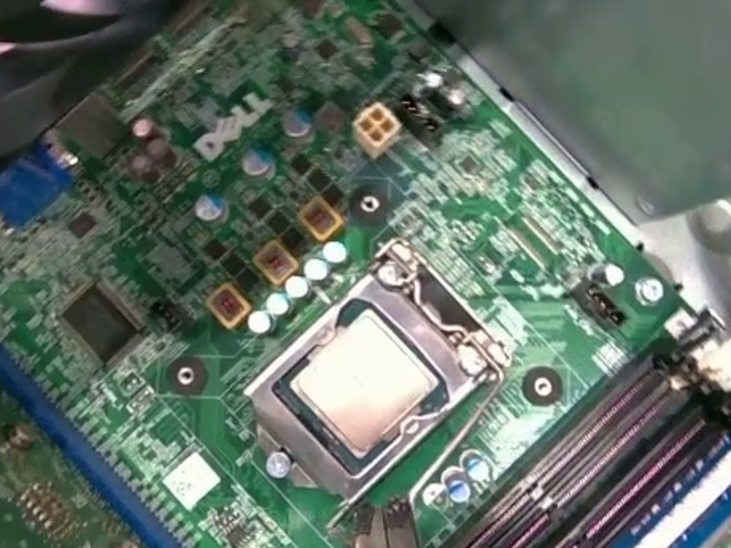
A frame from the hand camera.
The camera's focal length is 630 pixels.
What's the depth to pixel 146,13? Measure in millimeters.
Answer:
Estimated at 140 mm.
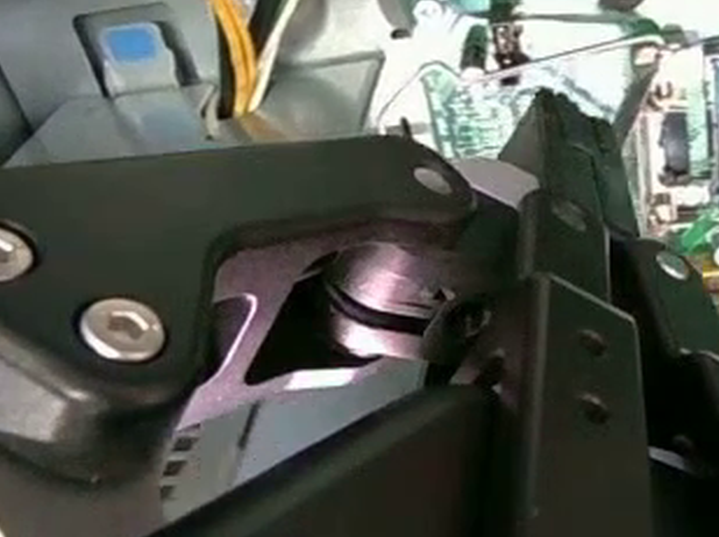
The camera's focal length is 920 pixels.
What's the depth to pixel 538,505? Measure in millimeters.
Answer:
Estimated at 69 mm.
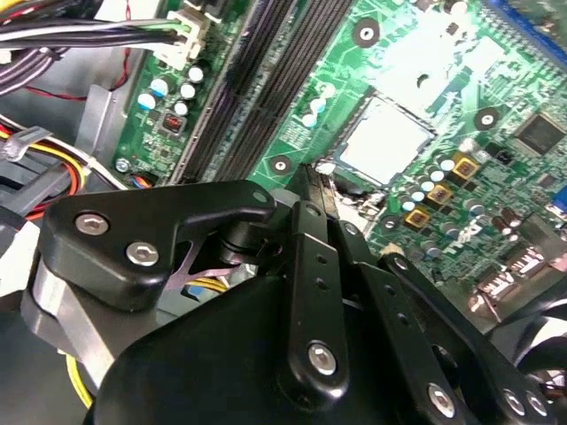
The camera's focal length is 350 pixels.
What's the depth to pixel 53,130? Measure in millimeters.
Answer:
Estimated at 197 mm.
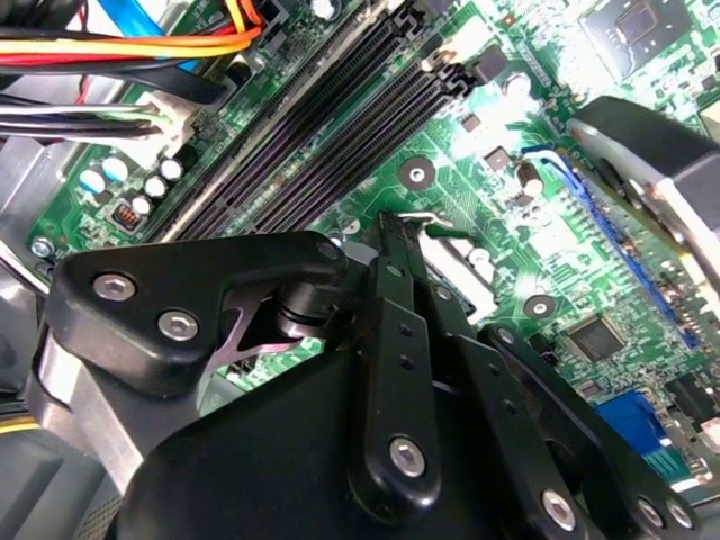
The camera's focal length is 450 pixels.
What's the depth to pixel 595,34? Measure in millimeters.
Answer:
Estimated at 122 mm.
